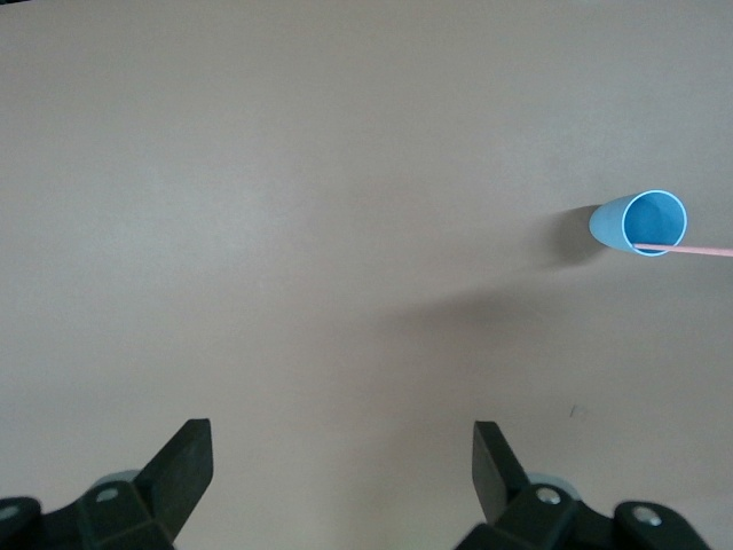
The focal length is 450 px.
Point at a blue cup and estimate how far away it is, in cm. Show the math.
Location: (649, 217)
Opposite edges: (590, 223), (686, 223)
Apparent size = 686 - 590 = 96 px
Actual size: about 11.4 cm
Depth = focal length * actual size / apparent size = 450 * 11.4 / 96 = 53.4 cm
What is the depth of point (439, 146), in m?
0.605
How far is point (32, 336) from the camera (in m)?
0.623
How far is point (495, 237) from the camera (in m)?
0.620
